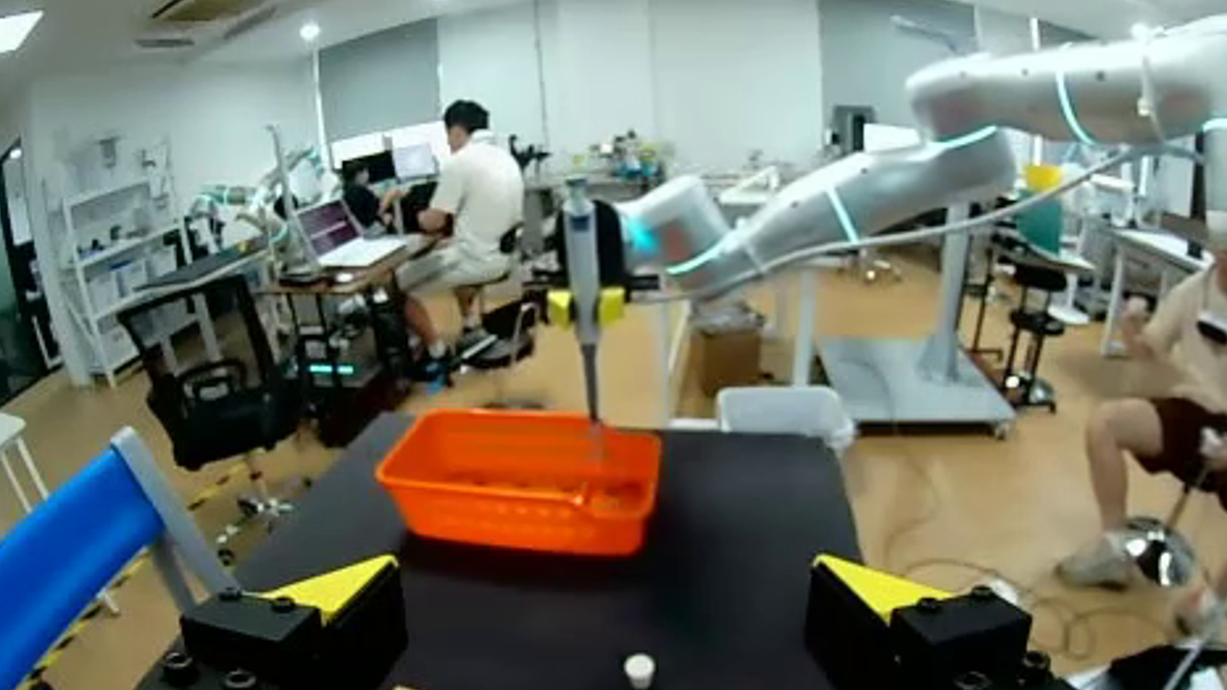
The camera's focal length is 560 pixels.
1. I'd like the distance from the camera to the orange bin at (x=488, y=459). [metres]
About 0.687 metres
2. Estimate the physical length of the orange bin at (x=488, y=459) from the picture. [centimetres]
About 31.8 centimetres
